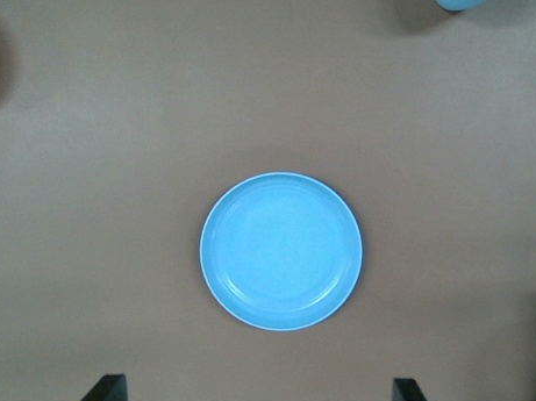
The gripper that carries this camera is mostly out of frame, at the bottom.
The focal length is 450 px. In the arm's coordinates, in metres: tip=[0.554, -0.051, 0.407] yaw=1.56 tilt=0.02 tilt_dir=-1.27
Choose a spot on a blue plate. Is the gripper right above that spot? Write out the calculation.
Blue plate: at (280, 251)
Spot straight below the gripper: (288, 233)
Offset right in the image: about -0.010 m
Offset up in the image: about -0.022 m
Image right, in the arm's axes = (cos(yaw), sin(yaw)) = (cos(1.56), sin(1.56)) = (0.011, 1.000)
Image up, in the arm's axes = (-sin(yaw), cos(yaw)) = (-1.000, 0.011)
Move = offset right * image right + offset up * image up = -0.010 * (0.011, 1.000) + (-0.022) * (-1.000, 0.011) = (0.022, -0.010) m
New position = tip + move = (0.554, -0.051) + (0.022, -0.010) = (0.576, -0.061) m
Length of the move = sqrt(0.022^2 + (-0.010)^2) = 0.024 m
Lined up (within 0.02 m)? 0.024 >= 0.02, so no
